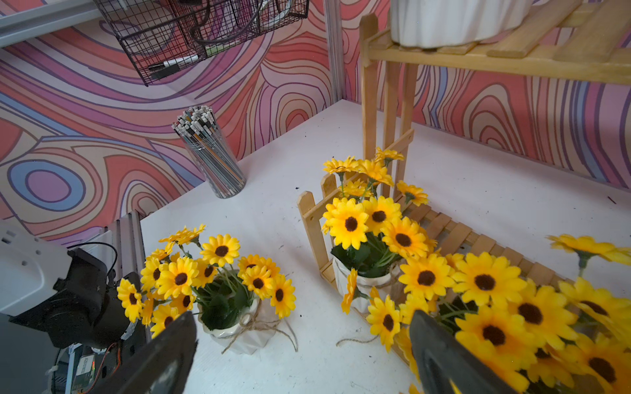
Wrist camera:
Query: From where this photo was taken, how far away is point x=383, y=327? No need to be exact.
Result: around 18 centimeters
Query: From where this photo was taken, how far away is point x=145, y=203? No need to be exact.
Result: around 60 centimeters
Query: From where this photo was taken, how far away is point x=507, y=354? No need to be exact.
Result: around 13 centimeters
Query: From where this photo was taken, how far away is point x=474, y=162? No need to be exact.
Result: around 46 centimeters
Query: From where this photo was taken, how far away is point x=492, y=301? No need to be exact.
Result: around 14 centimeters
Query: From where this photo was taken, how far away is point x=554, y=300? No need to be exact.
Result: around 13 centimeters
